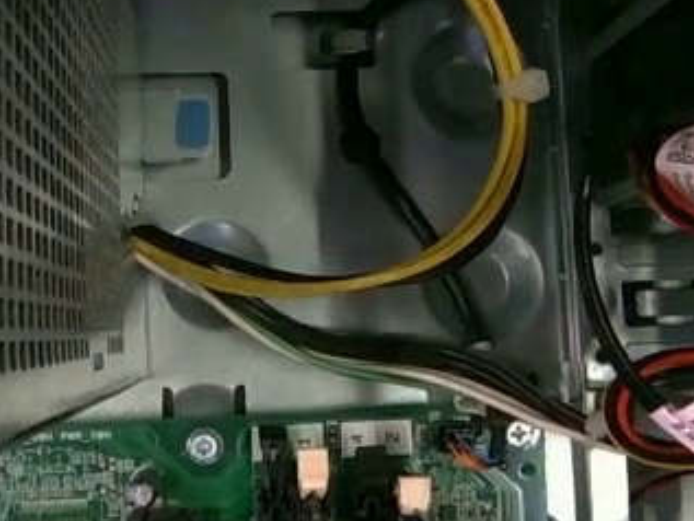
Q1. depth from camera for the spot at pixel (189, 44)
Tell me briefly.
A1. That's 22 centimetres.

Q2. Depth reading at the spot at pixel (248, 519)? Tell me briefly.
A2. Roughly 20 centimetres.

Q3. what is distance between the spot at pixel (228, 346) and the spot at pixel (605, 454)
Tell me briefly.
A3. My estimate is 9 centimetres.

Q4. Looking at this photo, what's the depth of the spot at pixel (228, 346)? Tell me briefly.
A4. Its depth is about 21 centimetres.

